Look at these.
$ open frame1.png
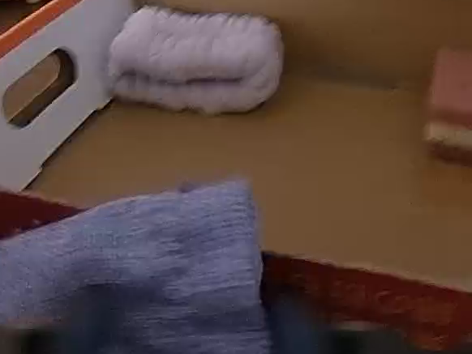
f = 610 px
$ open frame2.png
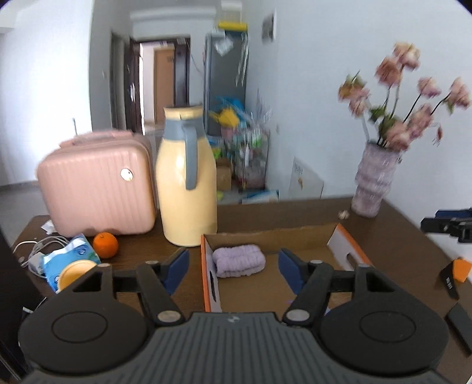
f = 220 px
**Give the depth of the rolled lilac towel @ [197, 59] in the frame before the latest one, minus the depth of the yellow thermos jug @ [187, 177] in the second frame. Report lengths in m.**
-0.063

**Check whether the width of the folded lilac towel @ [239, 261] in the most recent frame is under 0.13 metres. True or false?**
true

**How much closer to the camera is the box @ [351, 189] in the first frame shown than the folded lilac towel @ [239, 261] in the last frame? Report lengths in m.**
0.145

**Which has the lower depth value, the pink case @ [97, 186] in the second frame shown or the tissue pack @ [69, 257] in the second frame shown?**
tissue pack

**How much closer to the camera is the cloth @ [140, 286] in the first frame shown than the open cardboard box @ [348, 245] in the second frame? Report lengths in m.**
0.292

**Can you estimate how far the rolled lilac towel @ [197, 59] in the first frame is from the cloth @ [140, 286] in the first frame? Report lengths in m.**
0.204

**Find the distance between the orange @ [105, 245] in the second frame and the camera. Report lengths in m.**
0.433

